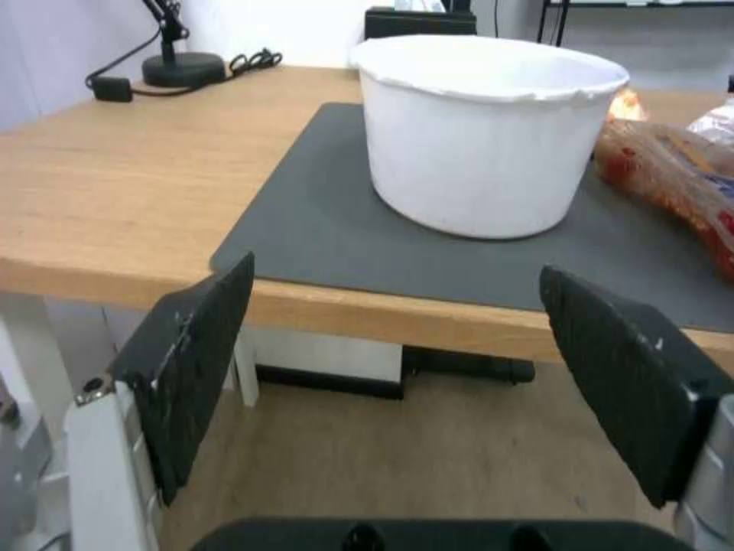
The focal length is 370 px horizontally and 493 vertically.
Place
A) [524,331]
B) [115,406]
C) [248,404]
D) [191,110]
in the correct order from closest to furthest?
1. [115,406]
2. [524,331]
3. [191,110]
4. [248,404]

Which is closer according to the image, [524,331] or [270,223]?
[524,331]

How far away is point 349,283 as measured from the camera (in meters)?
0.268

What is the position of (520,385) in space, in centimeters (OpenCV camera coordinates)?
(51.7, 27.2, 125.4)

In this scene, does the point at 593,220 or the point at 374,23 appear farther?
the point at 374,23

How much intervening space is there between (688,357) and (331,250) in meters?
0.240

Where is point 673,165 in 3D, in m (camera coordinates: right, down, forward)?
(0.270, -0.074, 0.326)

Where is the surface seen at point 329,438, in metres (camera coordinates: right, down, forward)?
(-0.112, 0.360, 1.111)

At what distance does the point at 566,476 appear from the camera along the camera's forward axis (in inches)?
40.58

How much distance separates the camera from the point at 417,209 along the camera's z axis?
0.309 m

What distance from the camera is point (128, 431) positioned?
0.228ft

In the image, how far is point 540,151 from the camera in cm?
26.8

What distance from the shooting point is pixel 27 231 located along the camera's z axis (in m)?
0.317

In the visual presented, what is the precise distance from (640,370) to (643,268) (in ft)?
0.825

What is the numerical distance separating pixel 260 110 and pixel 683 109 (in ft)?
2.425

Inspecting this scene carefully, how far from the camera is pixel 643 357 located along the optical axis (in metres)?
0.082

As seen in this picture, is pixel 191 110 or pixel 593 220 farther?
pixel 191 110

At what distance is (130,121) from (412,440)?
91.3cm

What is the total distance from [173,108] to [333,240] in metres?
0.408

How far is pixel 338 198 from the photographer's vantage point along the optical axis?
35.8 centimetres

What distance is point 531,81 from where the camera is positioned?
390mm

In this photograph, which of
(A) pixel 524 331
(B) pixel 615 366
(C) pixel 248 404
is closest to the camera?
(B) pixel 615 366

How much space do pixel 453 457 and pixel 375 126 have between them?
926 millimetres
